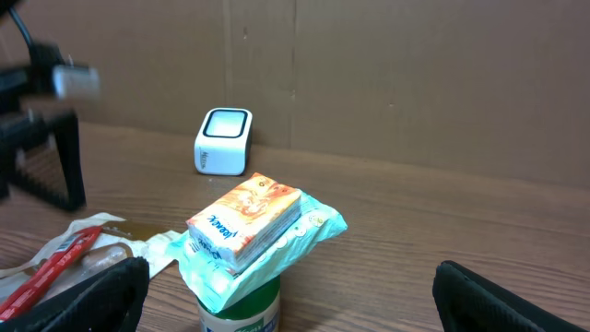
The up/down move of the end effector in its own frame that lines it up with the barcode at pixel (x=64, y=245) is 5.4 inches down.
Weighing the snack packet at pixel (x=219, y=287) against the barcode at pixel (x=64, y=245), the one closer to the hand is the snack packet.
